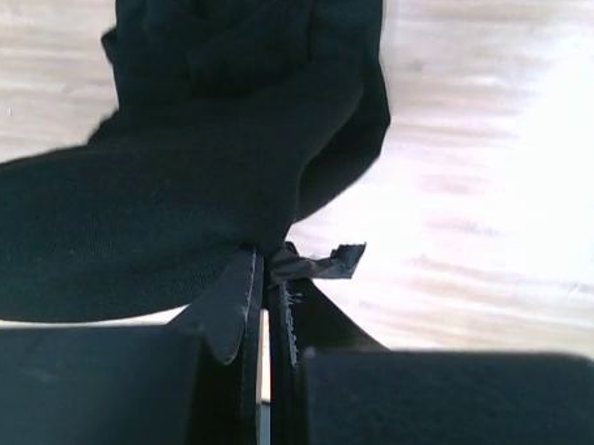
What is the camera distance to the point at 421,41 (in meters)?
0.278

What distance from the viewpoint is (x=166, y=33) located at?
29.9 cm

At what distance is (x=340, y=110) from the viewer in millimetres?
238

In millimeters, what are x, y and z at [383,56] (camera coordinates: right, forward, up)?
(49, 285, 94)

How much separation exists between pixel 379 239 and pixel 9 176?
21.5 centimetres

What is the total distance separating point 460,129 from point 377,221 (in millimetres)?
73

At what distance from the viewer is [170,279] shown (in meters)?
0.157

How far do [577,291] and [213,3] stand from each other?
272 mm

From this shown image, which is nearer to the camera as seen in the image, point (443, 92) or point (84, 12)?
point (443, 92)

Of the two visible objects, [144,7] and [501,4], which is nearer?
[501,4]

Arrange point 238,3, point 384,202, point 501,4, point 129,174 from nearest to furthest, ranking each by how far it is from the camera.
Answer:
1. point 129,174
2. point 501,4
3. point 238,3
4. point 384,202

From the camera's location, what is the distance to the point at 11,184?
174 mm

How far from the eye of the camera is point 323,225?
32.9 centimetres

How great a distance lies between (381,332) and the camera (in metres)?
0.346

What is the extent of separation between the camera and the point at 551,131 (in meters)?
0.279

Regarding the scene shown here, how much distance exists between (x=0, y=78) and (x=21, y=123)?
0.034 metres

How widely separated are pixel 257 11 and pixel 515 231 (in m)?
0.196

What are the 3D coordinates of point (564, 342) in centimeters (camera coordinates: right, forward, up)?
(16.2, 31.9, -7.2)

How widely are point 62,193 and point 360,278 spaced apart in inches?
8.46

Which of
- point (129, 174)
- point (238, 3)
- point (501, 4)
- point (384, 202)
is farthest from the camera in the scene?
point (384, 202)

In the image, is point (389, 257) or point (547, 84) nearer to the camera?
point (547, 84)

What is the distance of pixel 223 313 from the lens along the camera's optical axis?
84mm

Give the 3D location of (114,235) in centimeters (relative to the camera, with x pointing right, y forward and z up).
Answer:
(-5.5, 15.1, -0.4)
